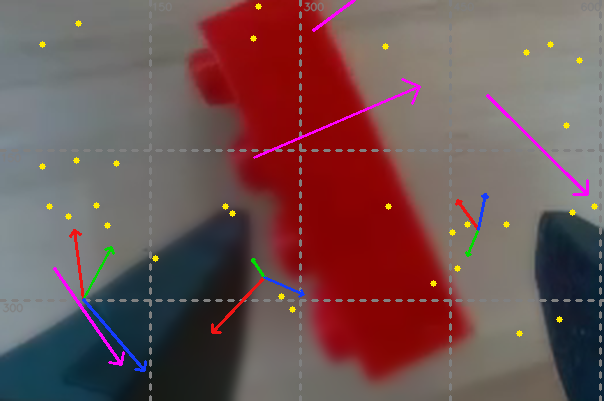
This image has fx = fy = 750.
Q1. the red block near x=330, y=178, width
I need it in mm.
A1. 21 mm

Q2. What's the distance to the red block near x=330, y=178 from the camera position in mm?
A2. 125 mm

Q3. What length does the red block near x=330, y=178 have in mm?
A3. 67 mm

